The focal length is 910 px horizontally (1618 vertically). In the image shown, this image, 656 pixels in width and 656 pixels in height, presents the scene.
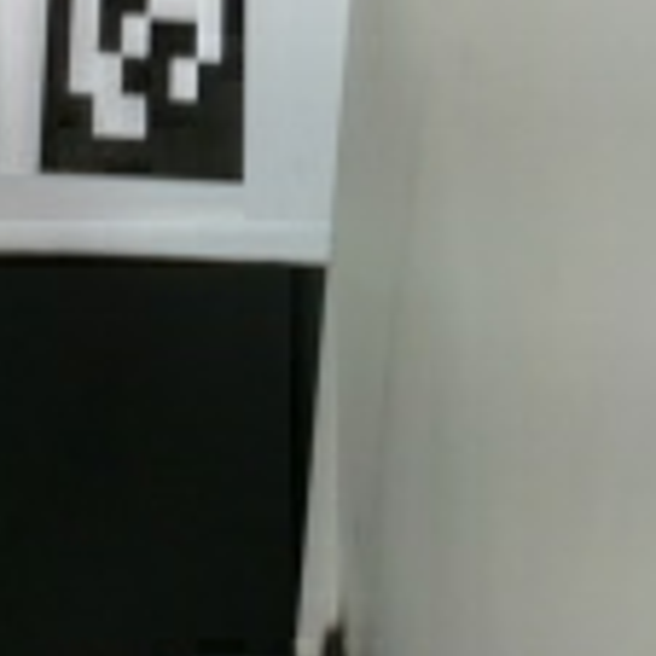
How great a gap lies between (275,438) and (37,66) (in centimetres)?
7.6

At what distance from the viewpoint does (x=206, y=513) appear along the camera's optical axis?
20.8 cm

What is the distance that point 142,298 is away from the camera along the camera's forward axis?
0.214m

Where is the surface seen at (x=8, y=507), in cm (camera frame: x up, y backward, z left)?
(-2.2, -20.3, 7.0)

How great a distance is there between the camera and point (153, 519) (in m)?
0.206

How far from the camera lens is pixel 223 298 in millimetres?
217

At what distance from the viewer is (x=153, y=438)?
20.9 centimetres

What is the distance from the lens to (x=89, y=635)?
20.1cm

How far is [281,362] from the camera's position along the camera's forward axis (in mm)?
216

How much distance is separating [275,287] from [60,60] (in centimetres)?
6.0

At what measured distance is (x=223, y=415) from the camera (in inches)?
8.35

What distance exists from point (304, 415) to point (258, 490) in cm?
1.5

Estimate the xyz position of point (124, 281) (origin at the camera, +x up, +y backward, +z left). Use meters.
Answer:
(0.006, -0.215, 0.047)

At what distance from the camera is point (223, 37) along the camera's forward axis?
0.228 metres

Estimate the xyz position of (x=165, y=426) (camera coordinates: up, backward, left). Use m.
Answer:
(-0.013, -0.210, 0.037)
